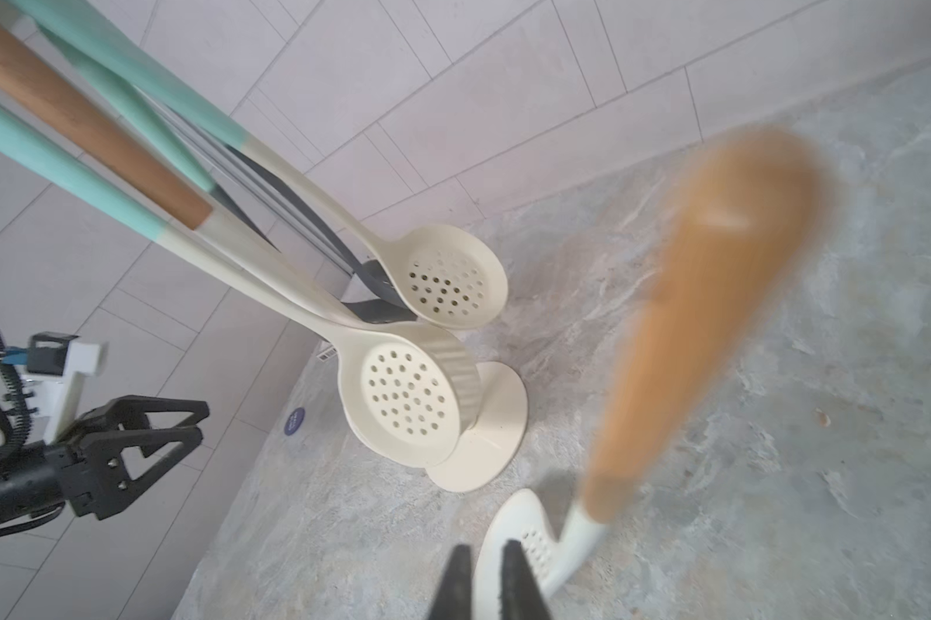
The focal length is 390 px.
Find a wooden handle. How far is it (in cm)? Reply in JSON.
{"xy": [91, 129], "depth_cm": 19.2}
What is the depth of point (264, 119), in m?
0.652
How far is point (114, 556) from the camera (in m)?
0.629
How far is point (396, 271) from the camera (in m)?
0.319
